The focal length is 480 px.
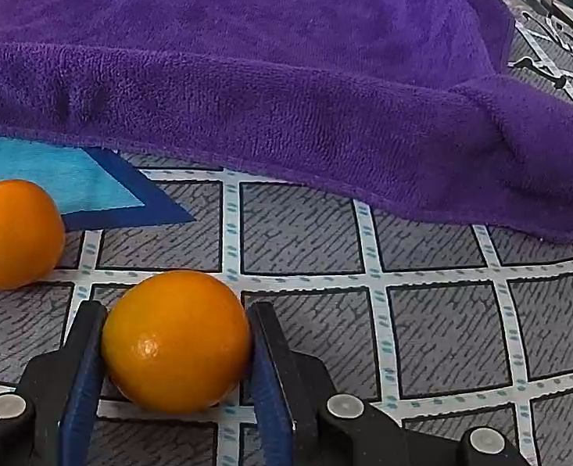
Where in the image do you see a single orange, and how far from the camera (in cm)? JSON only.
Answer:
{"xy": [177, 342], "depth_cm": 9.7}

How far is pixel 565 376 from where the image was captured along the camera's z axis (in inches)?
5.06

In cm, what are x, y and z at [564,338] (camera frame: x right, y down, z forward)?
(9.2, 3.5, 13.5)

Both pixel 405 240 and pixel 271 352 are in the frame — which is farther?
pixel 405 240

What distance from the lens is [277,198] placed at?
0.513 feet

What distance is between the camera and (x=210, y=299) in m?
0.10

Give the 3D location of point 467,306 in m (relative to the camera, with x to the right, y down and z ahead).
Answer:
(0.056, 0.023, 0.140)

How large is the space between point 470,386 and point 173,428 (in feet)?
0.27

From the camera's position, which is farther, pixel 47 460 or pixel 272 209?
pixel 272 209

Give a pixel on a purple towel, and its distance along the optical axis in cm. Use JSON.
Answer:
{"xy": [167, 29], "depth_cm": 20.2}

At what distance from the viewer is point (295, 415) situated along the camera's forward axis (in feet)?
0.26

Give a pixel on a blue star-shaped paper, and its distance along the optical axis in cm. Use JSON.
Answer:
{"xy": [11, 162], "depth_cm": 15.2}

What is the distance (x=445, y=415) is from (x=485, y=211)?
70 millimetres

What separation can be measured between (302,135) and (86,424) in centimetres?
10.4

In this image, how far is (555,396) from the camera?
125 mm

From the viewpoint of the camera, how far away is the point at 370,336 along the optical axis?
13.1 cm

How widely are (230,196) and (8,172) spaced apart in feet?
0.26

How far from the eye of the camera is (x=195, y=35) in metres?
0.20

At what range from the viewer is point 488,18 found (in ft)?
0.64
